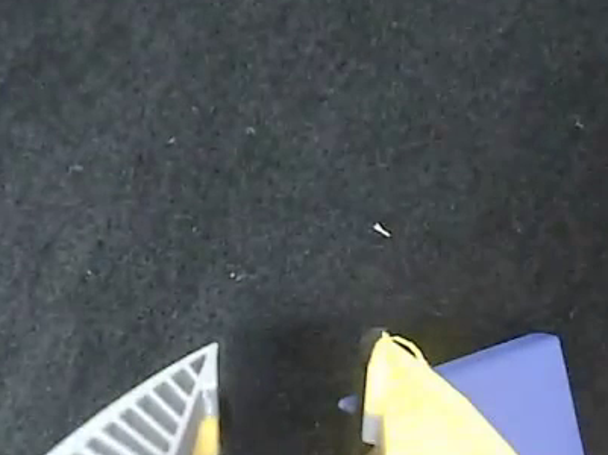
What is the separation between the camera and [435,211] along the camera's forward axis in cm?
14.9

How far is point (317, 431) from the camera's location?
14.5 centimetres

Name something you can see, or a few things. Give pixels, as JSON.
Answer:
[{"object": "dark blue triangle", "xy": [519, 422]}]

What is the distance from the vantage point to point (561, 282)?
151mm

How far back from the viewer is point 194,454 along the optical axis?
0.106 meters

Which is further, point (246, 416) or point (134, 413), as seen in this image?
point (246, 416)

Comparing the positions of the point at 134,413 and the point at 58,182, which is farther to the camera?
the point at 58,182

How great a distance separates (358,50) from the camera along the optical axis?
0.489ft

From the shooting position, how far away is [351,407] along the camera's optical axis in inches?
5.75

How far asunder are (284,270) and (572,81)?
74 mm

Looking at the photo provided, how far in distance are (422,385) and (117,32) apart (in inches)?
3.70

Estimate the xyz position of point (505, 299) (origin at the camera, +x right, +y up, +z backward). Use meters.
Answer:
(0.044, -0.016, -0.150)

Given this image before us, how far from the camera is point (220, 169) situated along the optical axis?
0.145m

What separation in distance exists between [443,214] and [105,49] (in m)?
0.079

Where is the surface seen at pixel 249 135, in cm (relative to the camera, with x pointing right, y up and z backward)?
(-1.2, 1.9, -14.6)

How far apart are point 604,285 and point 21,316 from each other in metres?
0.125

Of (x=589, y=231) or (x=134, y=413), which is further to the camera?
(x=589, y=231)

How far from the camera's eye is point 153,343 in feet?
0.469
